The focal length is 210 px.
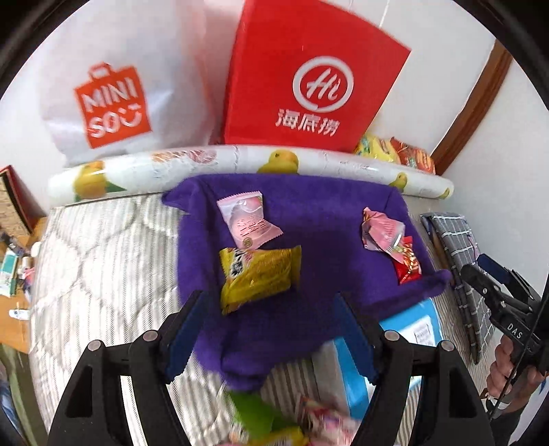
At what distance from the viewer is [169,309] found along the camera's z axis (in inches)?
7.37

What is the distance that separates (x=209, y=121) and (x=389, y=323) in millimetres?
329

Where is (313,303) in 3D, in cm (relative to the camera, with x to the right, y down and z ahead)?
(4.8, 7.3, 22.4)

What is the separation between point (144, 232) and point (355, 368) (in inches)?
10.39

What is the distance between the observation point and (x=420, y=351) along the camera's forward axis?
6.2cm

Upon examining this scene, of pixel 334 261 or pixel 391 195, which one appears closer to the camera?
pixel 334 261

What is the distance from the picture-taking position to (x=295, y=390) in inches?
6.79

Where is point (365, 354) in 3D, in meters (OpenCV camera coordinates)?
(0.038, 0.046, 0.069)

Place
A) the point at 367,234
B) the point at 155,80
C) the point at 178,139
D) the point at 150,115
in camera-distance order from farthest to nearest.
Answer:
the point at 367,234
the point at 178,139
the point at 150,115
the point at 155,80

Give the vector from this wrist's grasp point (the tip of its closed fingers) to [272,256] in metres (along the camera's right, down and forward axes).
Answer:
(0.002, -0.019, 0.047)

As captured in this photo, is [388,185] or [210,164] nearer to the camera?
[210,164]

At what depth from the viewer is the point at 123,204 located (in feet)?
0.76

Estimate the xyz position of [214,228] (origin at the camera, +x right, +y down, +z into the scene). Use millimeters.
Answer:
(-63, -11, 233)

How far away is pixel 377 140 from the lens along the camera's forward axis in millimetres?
391

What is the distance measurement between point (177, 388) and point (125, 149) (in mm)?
268

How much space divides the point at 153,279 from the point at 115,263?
55mm

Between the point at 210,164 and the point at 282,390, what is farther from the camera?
the point at 210,164

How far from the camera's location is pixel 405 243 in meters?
0.27

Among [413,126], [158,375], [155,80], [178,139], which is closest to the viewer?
[158,375]

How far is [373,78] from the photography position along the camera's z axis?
0.20 m

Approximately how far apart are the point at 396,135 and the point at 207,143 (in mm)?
495

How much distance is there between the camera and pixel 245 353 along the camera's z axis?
151 millimetres

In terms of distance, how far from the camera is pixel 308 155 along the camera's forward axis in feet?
0.87

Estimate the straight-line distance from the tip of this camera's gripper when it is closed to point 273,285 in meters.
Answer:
0.06

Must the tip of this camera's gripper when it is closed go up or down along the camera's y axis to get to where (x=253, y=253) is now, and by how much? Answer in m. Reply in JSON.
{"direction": "up", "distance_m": 0.021}

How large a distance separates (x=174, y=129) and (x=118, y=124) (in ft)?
0.23

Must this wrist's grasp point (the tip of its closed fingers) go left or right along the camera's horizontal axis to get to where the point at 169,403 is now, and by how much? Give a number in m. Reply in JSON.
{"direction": "left", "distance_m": 0.031}
